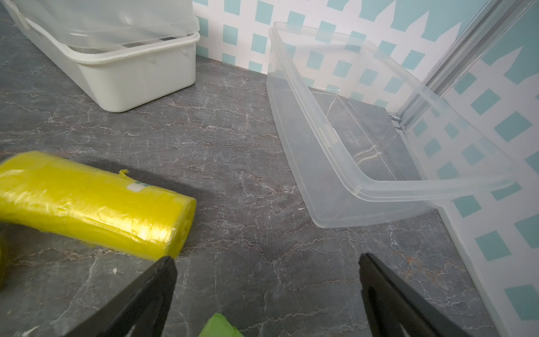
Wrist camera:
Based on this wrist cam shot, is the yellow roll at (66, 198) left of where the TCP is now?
Yes
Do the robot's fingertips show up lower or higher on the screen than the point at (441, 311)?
Higher
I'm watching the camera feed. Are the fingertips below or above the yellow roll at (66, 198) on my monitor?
Below
